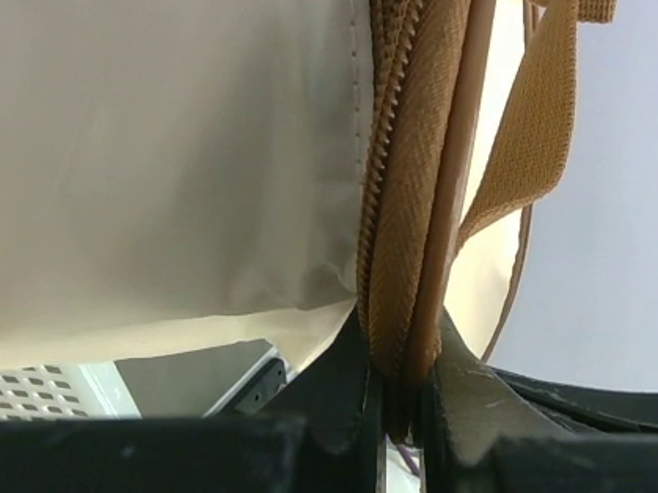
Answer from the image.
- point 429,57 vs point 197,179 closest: point 429,57
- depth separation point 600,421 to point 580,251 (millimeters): 452
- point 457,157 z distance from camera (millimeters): 92
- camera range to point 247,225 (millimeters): 142
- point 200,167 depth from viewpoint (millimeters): 139
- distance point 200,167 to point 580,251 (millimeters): 590
